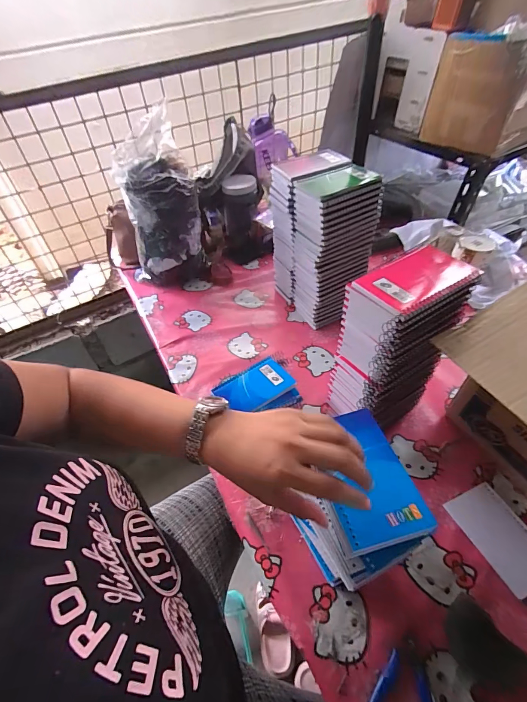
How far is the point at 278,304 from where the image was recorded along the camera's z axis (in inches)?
33.76

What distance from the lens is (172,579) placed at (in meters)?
0.26

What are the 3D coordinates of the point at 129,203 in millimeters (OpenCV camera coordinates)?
(-313, -334, 803)

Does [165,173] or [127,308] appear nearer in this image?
[165,173]

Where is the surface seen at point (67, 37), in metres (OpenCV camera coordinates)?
(-0.888, -1.383, 1.609)

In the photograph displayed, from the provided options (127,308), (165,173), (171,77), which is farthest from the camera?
(127,308)

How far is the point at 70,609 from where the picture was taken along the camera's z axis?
191 millimetres

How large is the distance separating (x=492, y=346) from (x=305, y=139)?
1.11 meters

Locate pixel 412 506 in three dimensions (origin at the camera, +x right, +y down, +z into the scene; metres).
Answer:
(0.135, 0.145, 0.306)

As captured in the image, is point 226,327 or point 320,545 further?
point 226,327

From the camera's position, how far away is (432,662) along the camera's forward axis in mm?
378

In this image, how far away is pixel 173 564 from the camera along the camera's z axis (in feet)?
0.89

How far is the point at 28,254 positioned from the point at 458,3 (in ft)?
4.35

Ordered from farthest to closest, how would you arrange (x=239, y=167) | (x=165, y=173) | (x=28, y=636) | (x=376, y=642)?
(x=239, y=167)
(x=165, y=173)
(x=376, y=642)
(x=28, y=636)

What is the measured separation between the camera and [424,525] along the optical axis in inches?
11.58

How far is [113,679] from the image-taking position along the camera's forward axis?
175 millimetres

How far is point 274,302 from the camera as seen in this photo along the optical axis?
2.824 feet

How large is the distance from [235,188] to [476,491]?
88.0 cm

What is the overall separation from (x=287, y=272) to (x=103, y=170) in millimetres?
584

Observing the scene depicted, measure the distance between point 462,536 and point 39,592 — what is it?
521 mm

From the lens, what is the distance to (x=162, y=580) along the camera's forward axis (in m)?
0.25

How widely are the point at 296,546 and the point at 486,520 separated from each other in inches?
10.84

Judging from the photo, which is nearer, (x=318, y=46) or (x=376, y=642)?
(x=376, y=642)
